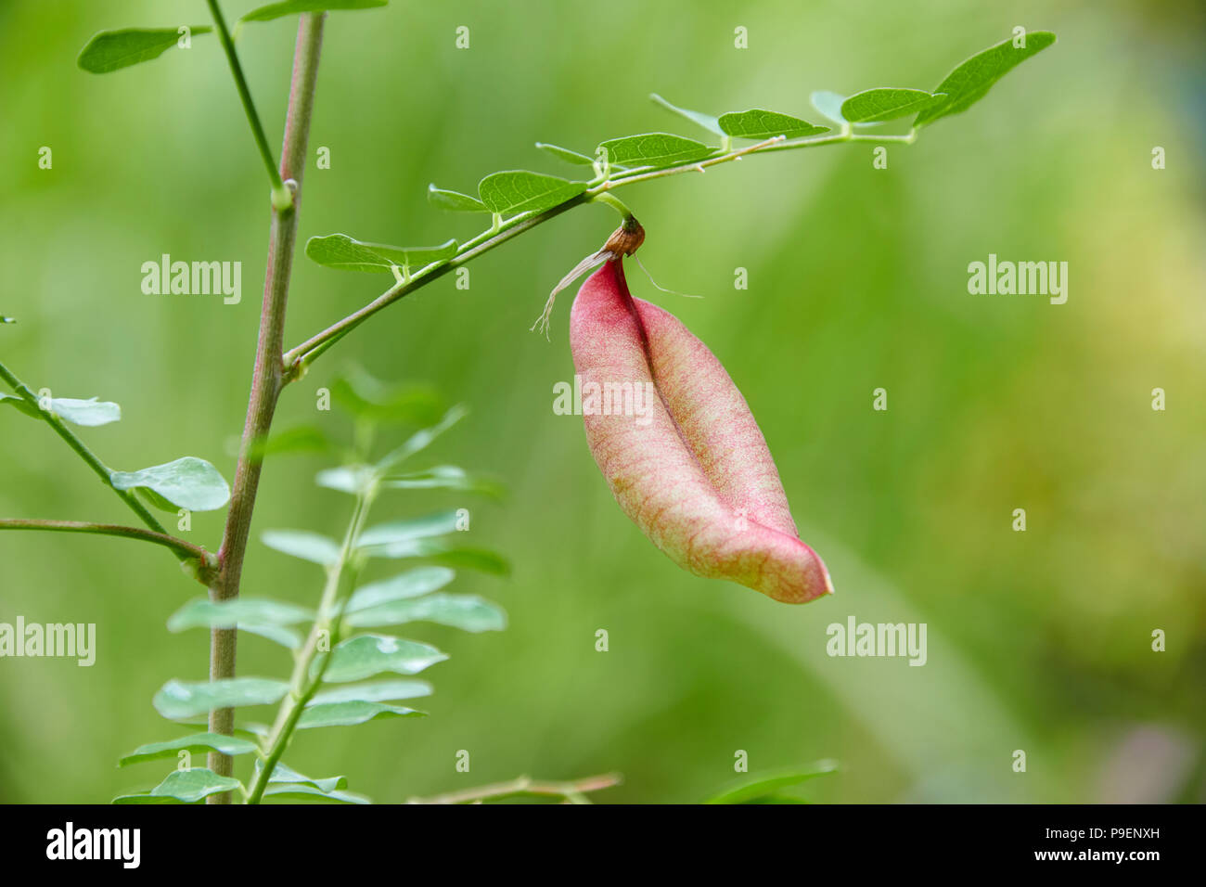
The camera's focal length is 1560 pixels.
The real-world length of the pink seed pod comes to approximately 6 cm.
The real-world length of the oval green leaf located at (435,613) comes to approximately 2 cm.
Comparing the oval green leaf located at (435,613) with the pink seed pod, the nearer to the camera is the oval green leaf.
